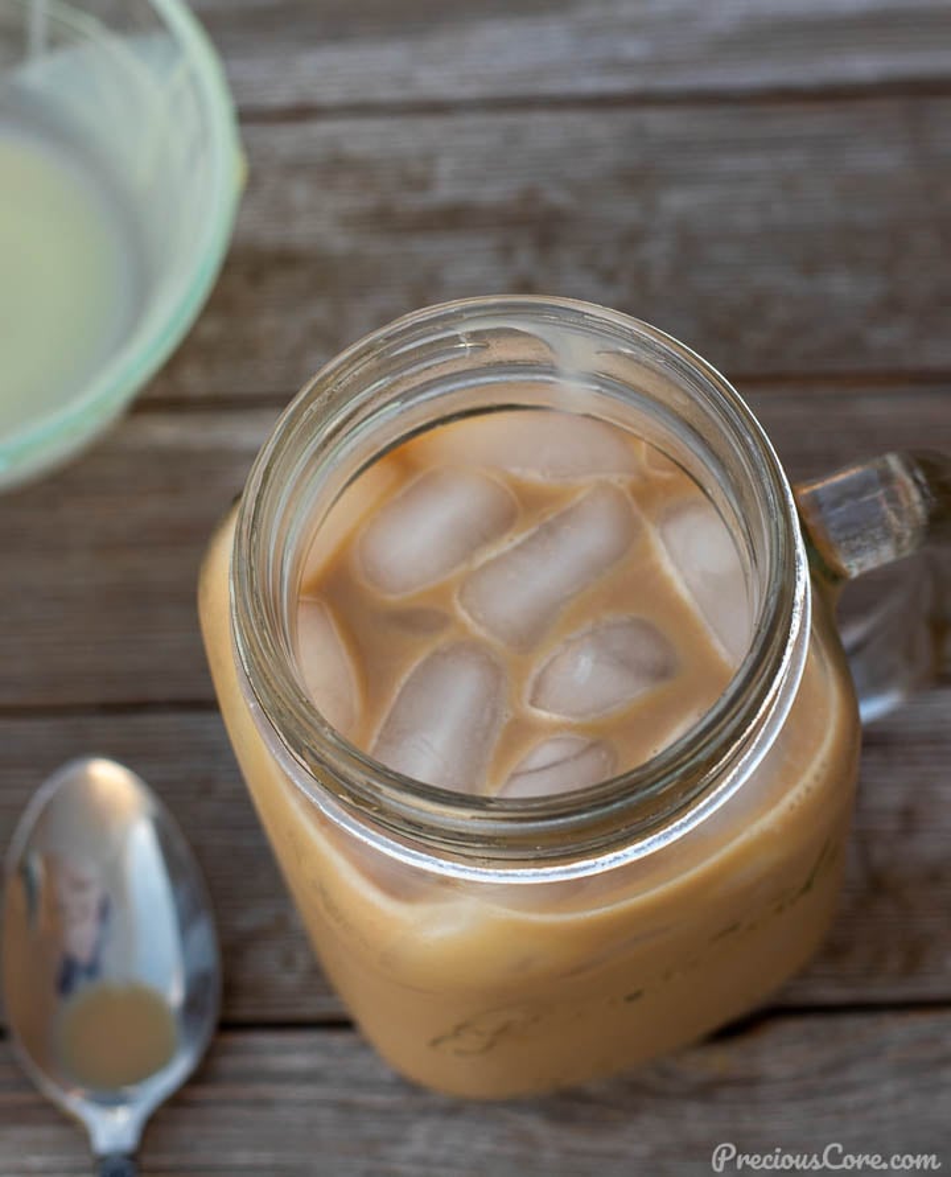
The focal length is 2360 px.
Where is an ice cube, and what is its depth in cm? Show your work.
Position in the image: (532, 444)
Opposite edges: (419, 439), (635, 455)
Size in the image = √((635 - 419)² + (455 - 439)²) = 217 px
Real size ≈ 3.0 cm
Depth = focal length · real size / size in the image = 2360 · 3.0 / 217 = 32.6 cm
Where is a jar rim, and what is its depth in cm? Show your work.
Position in the image: (519, 819)
Opposite edges: (234, 546), (765, 748)
Size in the image = √((765 - 234)² + (748 - 546)²) = 568 px
Real size ≈ 6.8 cm
Depth = focal length · real size / size in the image = 2360 · 6.8 / 568 = 28.3 cm
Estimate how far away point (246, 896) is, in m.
0.398
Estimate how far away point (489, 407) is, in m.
0.325
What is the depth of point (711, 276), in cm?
43.0
